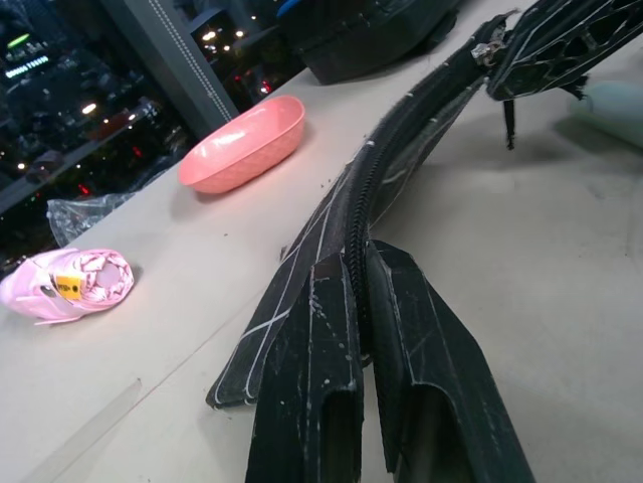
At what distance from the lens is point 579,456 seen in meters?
0.11

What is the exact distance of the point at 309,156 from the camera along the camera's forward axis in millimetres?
369

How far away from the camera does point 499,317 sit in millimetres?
151

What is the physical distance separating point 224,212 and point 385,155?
267mm

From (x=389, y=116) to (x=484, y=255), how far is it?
8.4 cm

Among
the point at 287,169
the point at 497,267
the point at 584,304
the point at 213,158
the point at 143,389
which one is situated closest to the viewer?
the point at 584,304

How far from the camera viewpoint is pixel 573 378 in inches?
4.88

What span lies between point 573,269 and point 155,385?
21.4 cm

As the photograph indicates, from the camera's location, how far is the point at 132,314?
0.964 feet

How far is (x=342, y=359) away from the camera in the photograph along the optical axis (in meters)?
0.06

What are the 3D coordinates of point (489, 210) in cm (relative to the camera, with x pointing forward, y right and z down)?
(19.8, 8.6, -1.8)

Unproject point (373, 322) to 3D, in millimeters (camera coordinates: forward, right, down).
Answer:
(80, 11, 15)

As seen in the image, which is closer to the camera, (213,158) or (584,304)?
(584,304)

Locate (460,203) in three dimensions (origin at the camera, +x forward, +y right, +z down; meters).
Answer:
(0.212, 0.076, -0.023)

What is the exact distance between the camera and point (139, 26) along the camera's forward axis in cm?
59.7

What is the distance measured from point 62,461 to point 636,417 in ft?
0.85

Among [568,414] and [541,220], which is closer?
[568,414]

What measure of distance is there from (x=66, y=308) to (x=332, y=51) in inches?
13.98

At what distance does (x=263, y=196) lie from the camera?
0.35 meters

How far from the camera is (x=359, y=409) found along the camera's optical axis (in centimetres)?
5.9

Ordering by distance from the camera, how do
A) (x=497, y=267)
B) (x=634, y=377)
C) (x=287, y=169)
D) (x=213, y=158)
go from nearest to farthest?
1. (x=634, y=377)
2. (x=497, y=267)
3. (x=287, y=169)
4. (x=213, y=158)

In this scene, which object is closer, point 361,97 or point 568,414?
point 568,414

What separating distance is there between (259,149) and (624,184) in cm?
26.4
